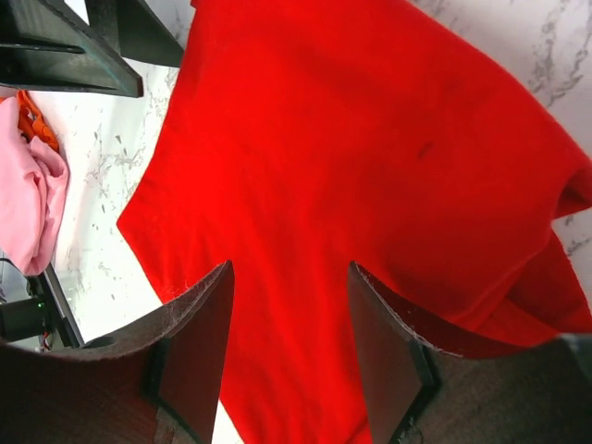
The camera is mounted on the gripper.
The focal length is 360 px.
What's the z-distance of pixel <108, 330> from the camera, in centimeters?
44.4 cm
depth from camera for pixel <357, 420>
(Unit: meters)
0.185 m
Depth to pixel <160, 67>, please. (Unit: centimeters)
31.3 cm
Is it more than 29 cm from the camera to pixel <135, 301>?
Yep
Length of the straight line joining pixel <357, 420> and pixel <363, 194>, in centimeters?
11.6 cm
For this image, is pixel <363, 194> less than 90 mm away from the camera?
Nope
